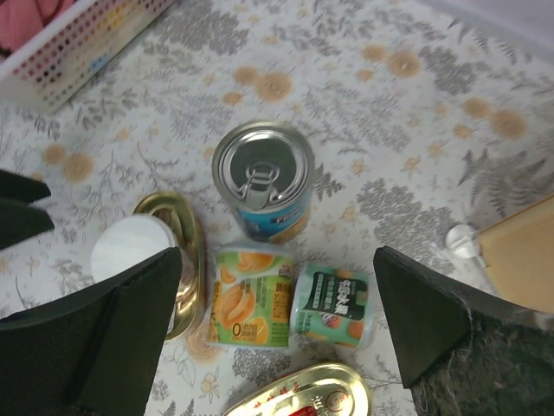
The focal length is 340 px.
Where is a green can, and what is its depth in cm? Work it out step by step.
Pixel: (333, 303)
Edges: (294, 298), (373, 312)
Apparent span = sqrt((373 - 294)^2 + (312 - 298)^2) = 80 px
Actual span ≈ 6.6 cm
Depth = focal length * actual span / apparent span = 340 * 6.6 / 80 = 28.1 cm
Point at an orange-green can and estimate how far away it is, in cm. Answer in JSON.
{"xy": [253, 295], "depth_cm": 28.3}
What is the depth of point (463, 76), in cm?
42.6
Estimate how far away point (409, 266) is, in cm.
11.6
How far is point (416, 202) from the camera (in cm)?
37.6
